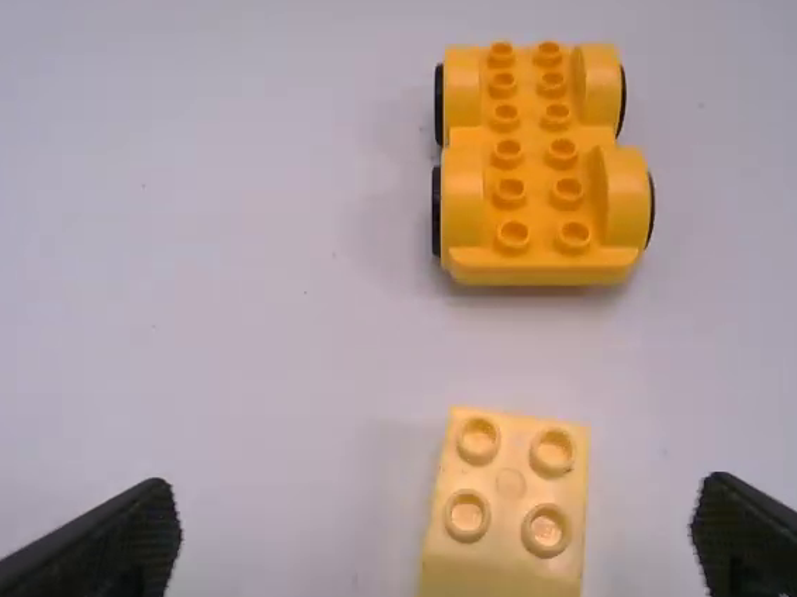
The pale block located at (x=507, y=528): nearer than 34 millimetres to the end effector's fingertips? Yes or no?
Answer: Yes
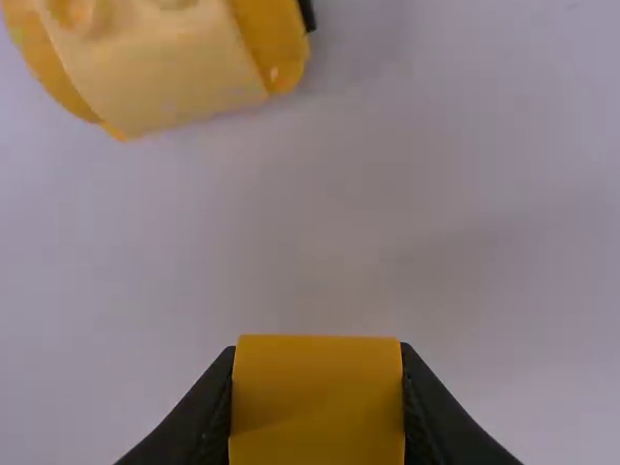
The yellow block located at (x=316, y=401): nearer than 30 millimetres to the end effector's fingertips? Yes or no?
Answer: Yes
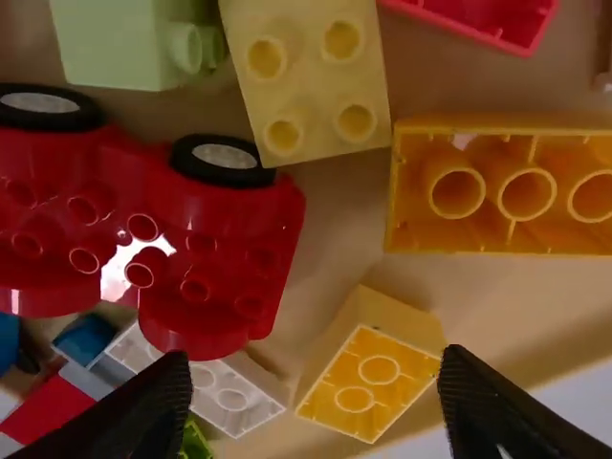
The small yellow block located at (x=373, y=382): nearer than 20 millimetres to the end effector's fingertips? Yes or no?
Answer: No
